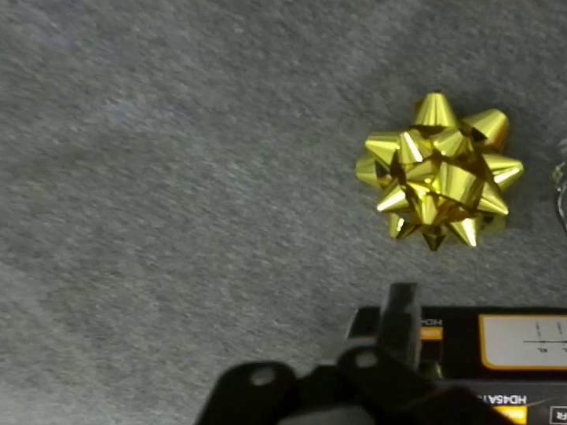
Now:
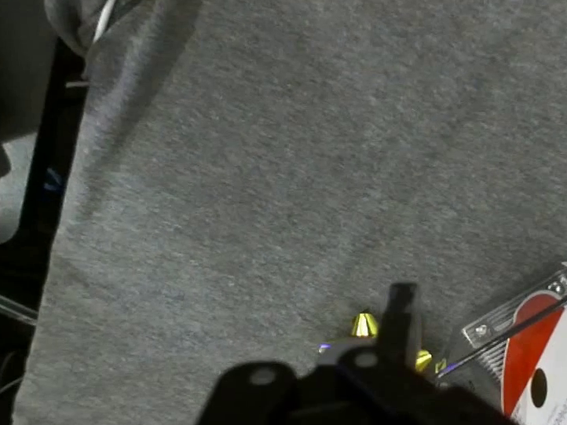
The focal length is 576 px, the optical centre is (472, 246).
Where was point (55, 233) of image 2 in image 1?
out of view
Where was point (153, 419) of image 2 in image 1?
[118, 222]
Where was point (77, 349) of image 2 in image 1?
[6, 105]
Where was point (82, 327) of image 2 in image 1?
[12, 71]
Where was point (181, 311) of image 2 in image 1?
[163, 65]
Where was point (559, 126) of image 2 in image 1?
out of view
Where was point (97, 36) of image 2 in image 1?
out of view
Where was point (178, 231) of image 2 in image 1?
out of view
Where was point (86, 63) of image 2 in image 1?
out of view
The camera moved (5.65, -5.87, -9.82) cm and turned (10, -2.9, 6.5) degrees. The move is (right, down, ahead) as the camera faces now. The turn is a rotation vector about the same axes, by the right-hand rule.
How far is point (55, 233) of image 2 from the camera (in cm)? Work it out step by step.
In image 1: out of view, so can't triangulate
Depth: about 34.6 cm
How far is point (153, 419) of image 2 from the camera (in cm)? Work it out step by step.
In image 1: (118, 222)
Lens distortion: small
With the camera's turn undone = (118, 222) rotated by (-10, 2.9, -6.5) degrees = (158, 360)
Parallax in y = 360 - 419 = -59 px
Pixels from centre = 360 - 246 = 114 px
Depth = (focal length * move down - pixels from centre * move ahead) / parallax = (576 * (-5.87) - 114 * (-9.82)) / (-59) = (-3381.12 - (-1119.48)) / (-59) = -2261.64 / (-59) = 38.3 cm
